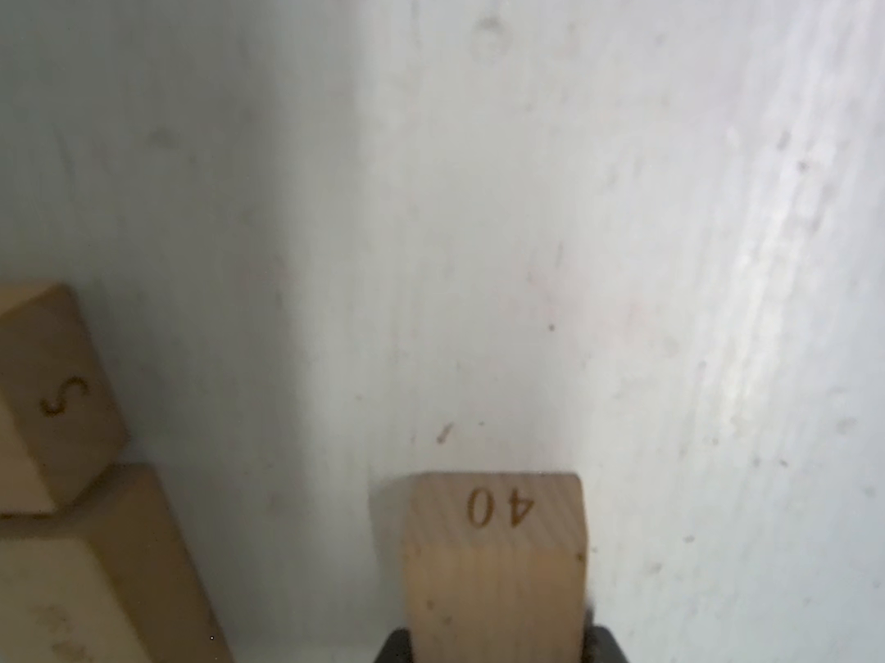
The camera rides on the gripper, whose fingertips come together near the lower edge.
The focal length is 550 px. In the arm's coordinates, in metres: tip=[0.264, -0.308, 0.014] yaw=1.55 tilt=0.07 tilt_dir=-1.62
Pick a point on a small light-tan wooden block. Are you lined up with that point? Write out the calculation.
Small light-tan wooden block: pixel (496, 557)
Spot straight below the gripper: (506, 656)
Gap right in the picture ~ 0.000 m
Gap up in the picture ~ 0.033 m
Picture right, in the arm's axes = (cos(yaw), sin(yaw)) = (cos(1.55), sin(1.55)) = (0.021, 1.000)
Picture up, in the arm's axes = (-sin(yaw), cos(yaw)) = (-1.000, 0.021)
Move = gap right * picture right + gap up * picture up = 0.000 * (0.021, 1.000) + 0.033 * (-1.000, 0.021) = (-0.033, 0.001) m
Target = tip + move = (0.264, -0.308) + (-0.033, 0.001) = (0.231, -0.307) m
Length of the move = sqrt((-0.033)**2 + 0.001**2) = 0.033 m
Lined up (within 0.02 m)? 0.033 >= 0.02, so no
